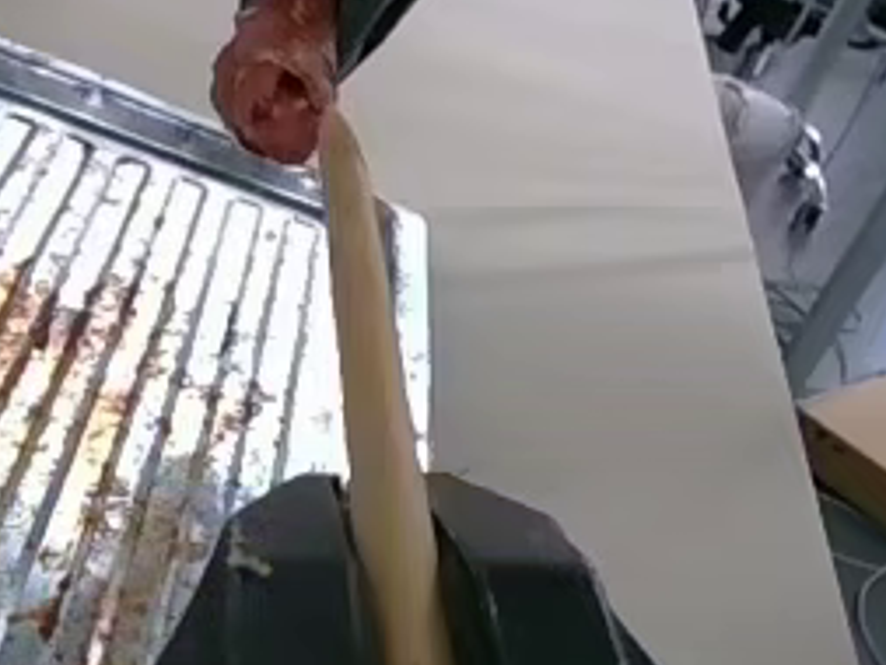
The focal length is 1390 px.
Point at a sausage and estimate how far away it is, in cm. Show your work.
Location: (278, 64)
Edges: (217, 59), (332, 66)
Apparent span = √((332 - 217)² + (66 - 59)²) = 115 px
Real span ≈ 1.6 cm
Depth = focal length × real span / apparent span = 1390 × 1.6 / 115 = 19.3 cm
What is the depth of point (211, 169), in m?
0.313
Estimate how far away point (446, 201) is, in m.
0.351
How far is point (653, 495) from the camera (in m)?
0.263
